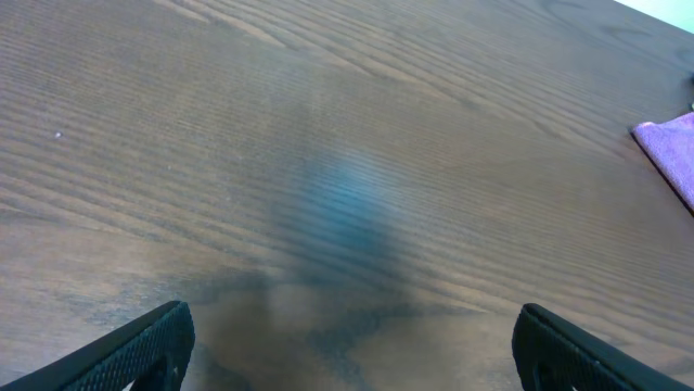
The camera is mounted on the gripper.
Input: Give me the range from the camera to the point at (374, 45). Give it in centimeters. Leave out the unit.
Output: 31.9
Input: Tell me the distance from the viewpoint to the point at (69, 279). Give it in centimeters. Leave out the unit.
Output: 16.9
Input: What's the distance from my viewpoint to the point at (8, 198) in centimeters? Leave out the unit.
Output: 17.8
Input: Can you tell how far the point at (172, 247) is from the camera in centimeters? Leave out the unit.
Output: 19.0
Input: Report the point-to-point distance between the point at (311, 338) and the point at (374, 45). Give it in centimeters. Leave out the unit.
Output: 25.3
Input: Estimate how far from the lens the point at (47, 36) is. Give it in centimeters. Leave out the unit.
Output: 22.7
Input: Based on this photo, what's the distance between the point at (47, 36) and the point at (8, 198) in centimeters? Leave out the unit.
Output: 11.8
